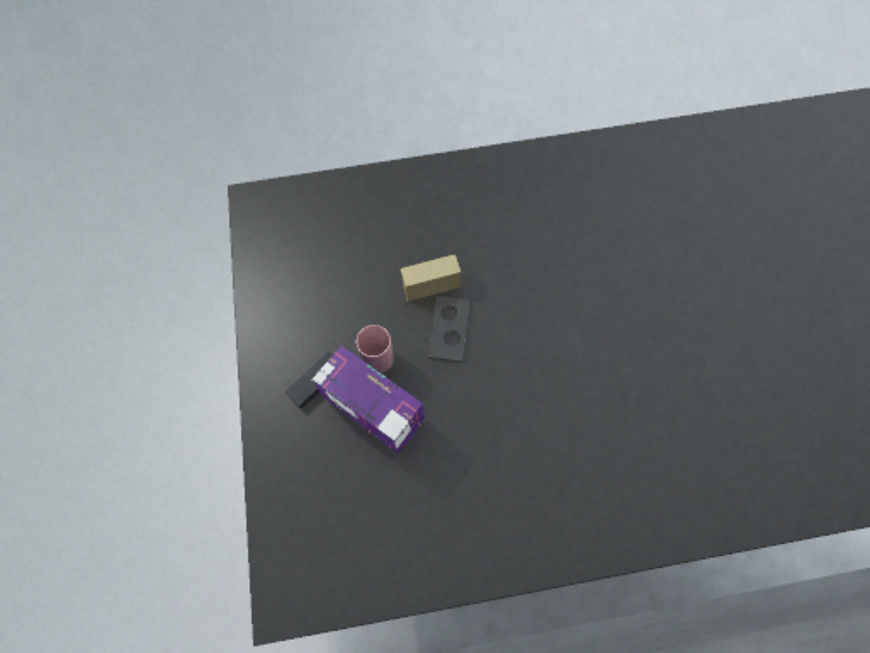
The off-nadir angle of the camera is 22 degrees.
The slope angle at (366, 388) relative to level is 0 degrees.
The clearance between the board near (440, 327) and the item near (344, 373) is 80 millimetres.
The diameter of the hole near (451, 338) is 27 millimetres.
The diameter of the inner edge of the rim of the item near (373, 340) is 46 millimetres.
